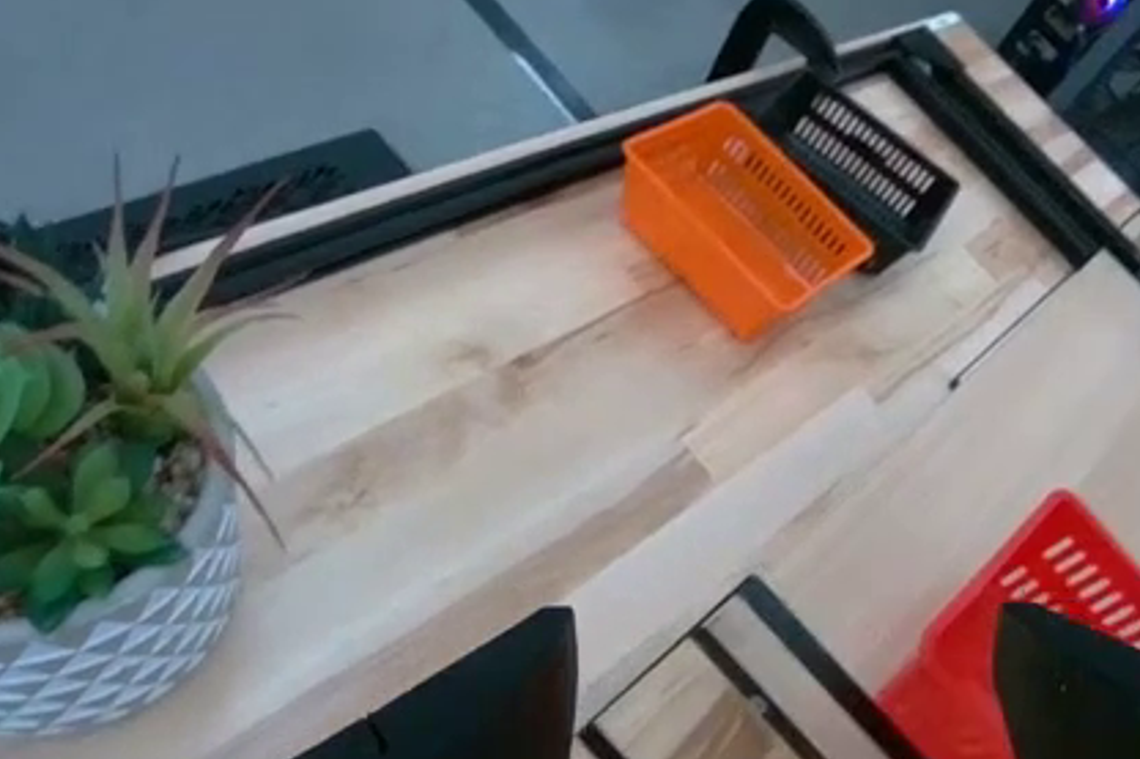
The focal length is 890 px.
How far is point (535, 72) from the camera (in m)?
1.916
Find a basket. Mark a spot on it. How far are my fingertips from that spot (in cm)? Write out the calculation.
Where the fingertips would meet: at (787, 646), depth ≈ 11.0 cm
Basket: at (875, 176), depth ≈ 70.4 cm
Forward = object depth − fingertip depth = 70.4 − 11.0 = 59.4 cm
Right of the fingertips ≈ 12.5 cm
Down from the fingertips ≈ -26.9 cm
Straight-line distance = √(forward² + right² + down²) = √(59.4² + 12.5² + (-26.9)²) = 66.4 cm
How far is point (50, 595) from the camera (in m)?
0.255
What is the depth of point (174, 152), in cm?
146.5
